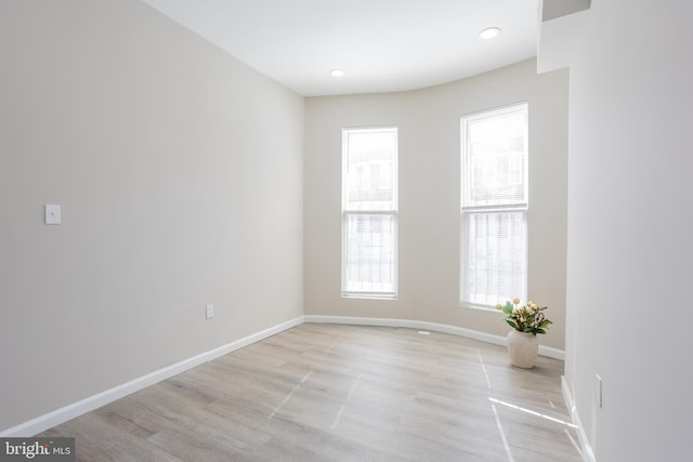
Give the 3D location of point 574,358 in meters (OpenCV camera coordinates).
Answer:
(1.43, 0.80, 2.38)

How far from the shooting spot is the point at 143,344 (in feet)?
9.08

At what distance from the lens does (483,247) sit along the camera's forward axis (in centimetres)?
403

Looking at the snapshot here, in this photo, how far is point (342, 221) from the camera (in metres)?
4.69

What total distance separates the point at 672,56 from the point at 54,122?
289cm

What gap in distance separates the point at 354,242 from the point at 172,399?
2.69 meters

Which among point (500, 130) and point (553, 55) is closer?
point (553, 55)

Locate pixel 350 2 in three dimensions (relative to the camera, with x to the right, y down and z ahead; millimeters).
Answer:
(28, -1659, 2748)

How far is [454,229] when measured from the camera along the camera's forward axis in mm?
4191

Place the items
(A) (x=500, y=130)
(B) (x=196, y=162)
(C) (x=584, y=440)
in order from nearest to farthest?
(C) (x=584, y=440) → (B) (x=196, y=162) → (A) (x=500, y=130)

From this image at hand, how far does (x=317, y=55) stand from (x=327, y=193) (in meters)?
1.63

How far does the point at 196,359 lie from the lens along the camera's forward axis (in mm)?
3205

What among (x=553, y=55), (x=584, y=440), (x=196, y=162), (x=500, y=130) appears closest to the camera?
(x=584, y=440)

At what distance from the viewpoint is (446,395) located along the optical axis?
2625mm

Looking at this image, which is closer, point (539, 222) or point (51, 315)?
point (51, 315)

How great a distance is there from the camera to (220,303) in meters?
3.49

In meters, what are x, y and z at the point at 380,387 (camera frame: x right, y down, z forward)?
(0.25, 1.14, 2.75)

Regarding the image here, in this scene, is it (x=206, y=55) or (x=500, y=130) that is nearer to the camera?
(x=206, y=55)

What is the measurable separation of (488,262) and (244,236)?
2.55m

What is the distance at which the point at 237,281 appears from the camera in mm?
3701

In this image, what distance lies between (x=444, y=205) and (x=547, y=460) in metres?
2.79

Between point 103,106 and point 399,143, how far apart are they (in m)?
3.03

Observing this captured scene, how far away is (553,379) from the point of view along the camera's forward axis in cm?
293
